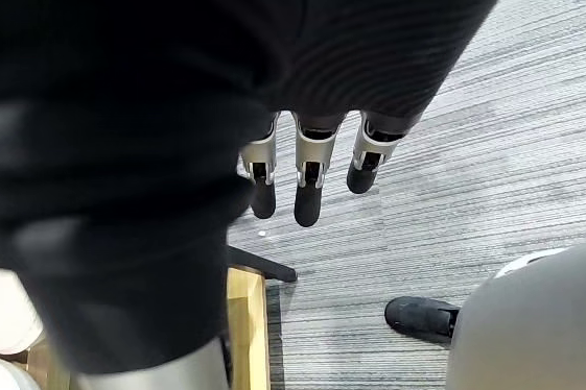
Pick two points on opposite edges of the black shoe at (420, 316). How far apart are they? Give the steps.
True size ≈ 6.8 cm
Edge pixels: (416, 338), (424, 297)
Size in pixels = √((424 − 416)² + (338 − 297)²) = 42 px
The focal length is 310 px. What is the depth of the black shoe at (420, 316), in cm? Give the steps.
Depth = focal length × true size / size in pixels = 310 × 6.8 / 42 = 50.2 cm
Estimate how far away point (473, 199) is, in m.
0.53
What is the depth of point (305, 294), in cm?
61.2
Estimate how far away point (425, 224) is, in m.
0.55
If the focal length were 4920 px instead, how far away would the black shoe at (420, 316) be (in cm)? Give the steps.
Depth = focal length × true size / size in pixels = 4920 × 6.8 / 42 = 796.6 cm
